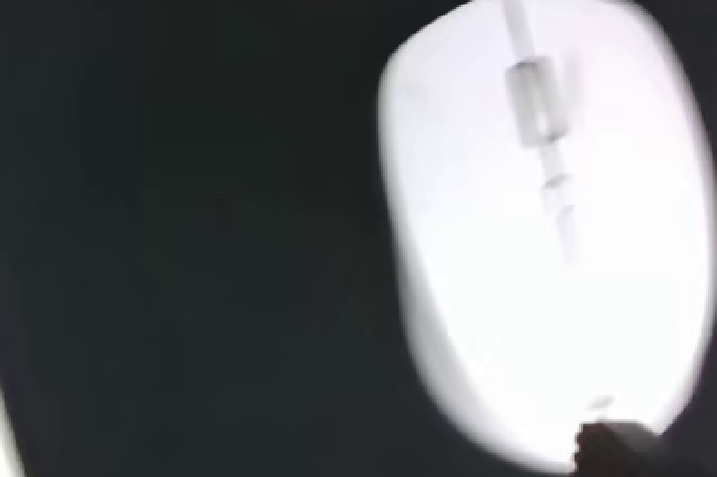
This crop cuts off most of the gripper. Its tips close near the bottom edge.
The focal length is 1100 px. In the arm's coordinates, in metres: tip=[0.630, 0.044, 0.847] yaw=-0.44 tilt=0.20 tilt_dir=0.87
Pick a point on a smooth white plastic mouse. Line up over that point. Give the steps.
Smooth white plastic mouse: at (549, 162)
Where the gripper would land: (211, 225)
Error right in the image ≈ 0.067 m
Error up in the image ≈ 0.016 m
Image right, in the arm's axes = (cos(yaw), sin(yaw)) = (cos(-0.44), sin(-0.44)) = (0.905, -0.426)
Image up, in the arm's axes = (-sin(yaw), cos(yaw)) = (0.426, 0.905)
Move = error right × image right + error up × image up = 0.067 × (0.905, -0.426) + 0.016 × (0.426, 0.905) = (0.067, -0.014) m
New position = tip + move = (0.630, 0.044) + (0.067, -0.014) = (0.697, 0.030) m
Distance to move = √(0.067² + (-0.014)²) = 0.068 m
Lined up to begin with (within 0.02 m)? 0.068 ≥ 0.02, so no
